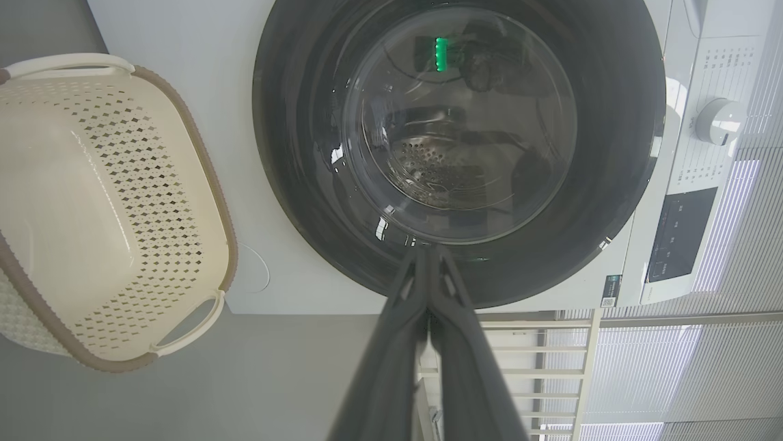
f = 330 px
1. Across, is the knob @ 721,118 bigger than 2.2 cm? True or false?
True
